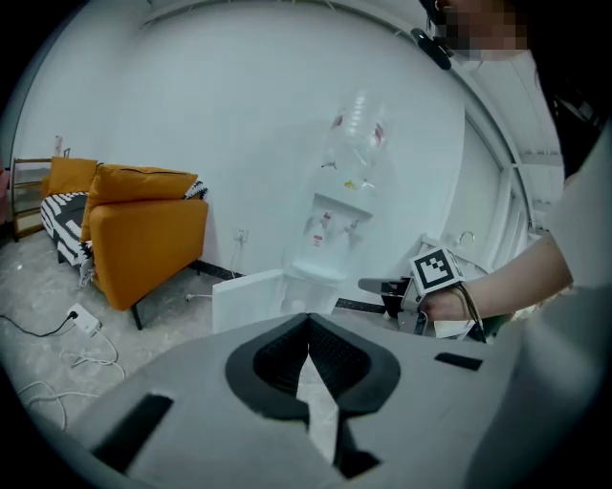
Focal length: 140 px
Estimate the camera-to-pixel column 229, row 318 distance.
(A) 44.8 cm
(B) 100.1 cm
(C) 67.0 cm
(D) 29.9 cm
(A)
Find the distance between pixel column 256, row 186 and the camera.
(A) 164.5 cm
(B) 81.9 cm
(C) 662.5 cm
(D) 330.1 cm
(B)
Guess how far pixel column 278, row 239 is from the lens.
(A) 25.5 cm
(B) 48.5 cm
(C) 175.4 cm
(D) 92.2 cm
(D)
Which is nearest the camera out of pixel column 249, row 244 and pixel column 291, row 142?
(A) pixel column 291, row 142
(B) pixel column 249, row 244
(A)
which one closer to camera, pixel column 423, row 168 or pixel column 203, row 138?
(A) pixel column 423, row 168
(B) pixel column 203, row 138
(B)
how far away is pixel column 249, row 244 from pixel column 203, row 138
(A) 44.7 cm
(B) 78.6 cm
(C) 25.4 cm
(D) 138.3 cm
(B)
